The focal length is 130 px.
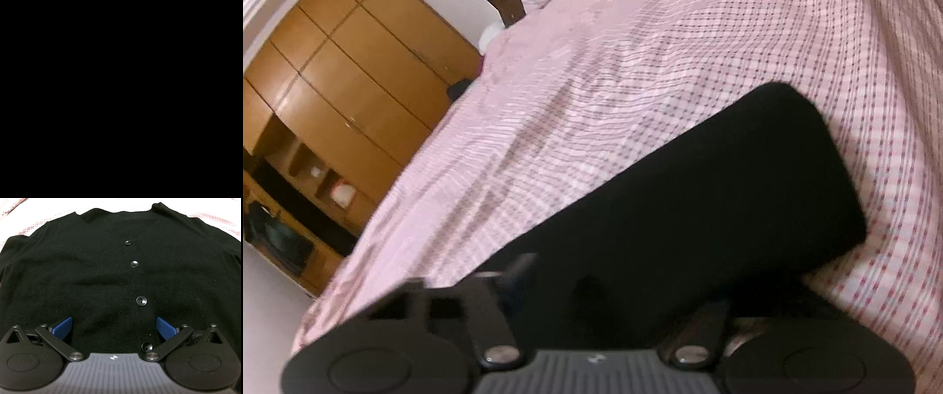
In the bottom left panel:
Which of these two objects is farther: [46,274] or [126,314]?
[46,274]

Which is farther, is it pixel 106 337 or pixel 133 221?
pixel 133 221

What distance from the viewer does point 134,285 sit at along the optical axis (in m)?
0.168

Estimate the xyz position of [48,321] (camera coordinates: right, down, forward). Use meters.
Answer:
(-0.088, 0.032, 0.141)

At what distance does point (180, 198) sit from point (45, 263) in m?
0.569

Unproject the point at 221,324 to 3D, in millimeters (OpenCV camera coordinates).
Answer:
(137, 40, 133)

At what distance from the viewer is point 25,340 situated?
2.54 inches

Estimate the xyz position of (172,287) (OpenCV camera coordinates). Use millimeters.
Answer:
(69, -10, 164)

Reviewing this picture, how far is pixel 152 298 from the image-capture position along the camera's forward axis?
15.7 cm

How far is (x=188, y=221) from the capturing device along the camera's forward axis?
0.870 feet

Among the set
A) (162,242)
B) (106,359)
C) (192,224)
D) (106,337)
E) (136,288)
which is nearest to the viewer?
(106,359)

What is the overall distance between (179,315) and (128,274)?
0.283ft

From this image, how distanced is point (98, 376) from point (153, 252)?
0.195 m

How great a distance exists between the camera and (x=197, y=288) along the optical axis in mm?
162

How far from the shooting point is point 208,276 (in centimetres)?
17.4

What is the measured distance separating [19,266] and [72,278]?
12.5 centimetres

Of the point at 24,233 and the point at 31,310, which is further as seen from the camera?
the point at 24,233

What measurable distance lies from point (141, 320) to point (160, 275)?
72 millimetres

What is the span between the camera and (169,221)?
0.863 feet

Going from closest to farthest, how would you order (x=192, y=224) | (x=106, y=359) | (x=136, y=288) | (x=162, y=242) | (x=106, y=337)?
(x=106, y=359) < (x=106, y=337) < (x=136, y=288) < (x=162, y=242) < (x=192, y=224)

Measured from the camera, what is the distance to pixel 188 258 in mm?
193

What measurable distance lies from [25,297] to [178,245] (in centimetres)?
27.1

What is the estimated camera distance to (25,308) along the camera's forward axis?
14.9 centimetres
